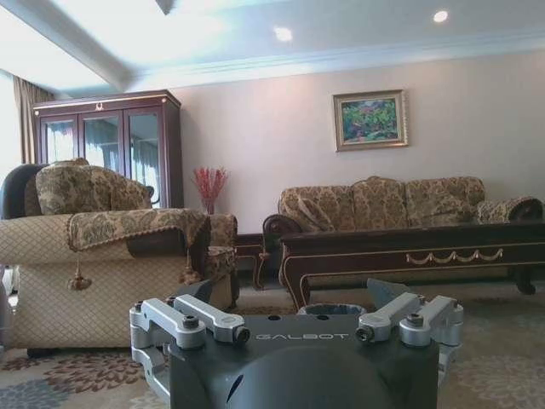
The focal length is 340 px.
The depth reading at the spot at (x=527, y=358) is 128 cm.
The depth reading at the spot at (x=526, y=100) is 363 cm.
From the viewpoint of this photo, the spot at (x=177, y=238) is 141 cm away.
